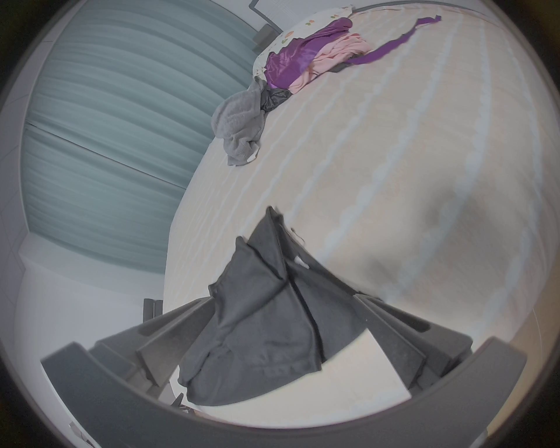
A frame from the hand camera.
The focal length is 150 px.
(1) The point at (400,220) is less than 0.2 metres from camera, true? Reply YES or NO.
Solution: YES.
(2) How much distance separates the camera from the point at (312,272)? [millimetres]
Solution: 150 millimetres from the camera.
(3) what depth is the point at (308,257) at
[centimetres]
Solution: It's roughly 16.8 centimetres from the lens.
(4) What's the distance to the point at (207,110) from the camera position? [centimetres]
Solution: About 102.5 centimetres from the camera.
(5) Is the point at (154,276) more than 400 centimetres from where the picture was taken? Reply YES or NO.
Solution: NO.
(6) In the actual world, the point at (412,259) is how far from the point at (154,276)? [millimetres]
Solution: About 2921 millimetres, straight-line.
